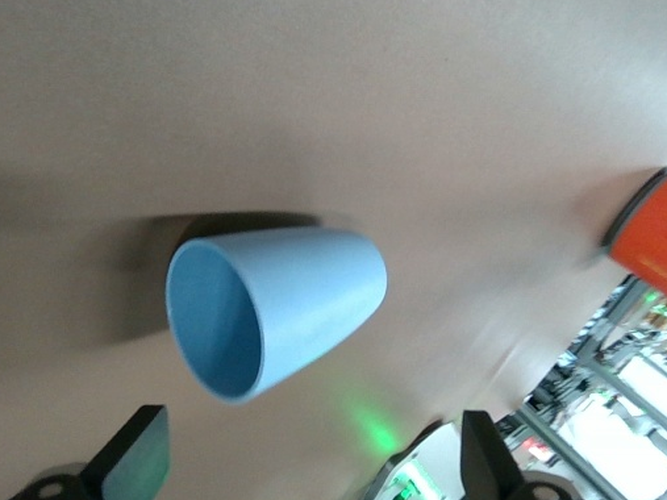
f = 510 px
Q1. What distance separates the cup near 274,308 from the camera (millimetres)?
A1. 212

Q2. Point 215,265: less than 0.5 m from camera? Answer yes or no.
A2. Yes.

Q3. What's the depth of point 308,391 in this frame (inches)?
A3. 17.9

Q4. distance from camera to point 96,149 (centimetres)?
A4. 19.5

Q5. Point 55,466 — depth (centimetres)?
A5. 29.3

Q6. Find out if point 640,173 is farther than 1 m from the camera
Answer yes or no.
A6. No.

